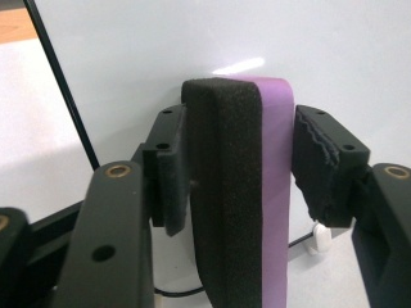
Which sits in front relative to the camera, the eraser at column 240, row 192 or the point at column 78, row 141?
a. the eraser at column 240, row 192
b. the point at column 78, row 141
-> a. the eraser at column 240, row 192
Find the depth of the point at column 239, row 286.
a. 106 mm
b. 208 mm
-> a. 106 mm
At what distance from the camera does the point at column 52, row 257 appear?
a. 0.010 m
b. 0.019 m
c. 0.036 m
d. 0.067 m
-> d. 0.067 m
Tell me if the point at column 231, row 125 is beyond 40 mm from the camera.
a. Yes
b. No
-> a. Yes
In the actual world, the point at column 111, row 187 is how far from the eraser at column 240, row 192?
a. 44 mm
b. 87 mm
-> a. 44 mm
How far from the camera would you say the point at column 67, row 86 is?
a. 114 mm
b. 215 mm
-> a. 114 mm
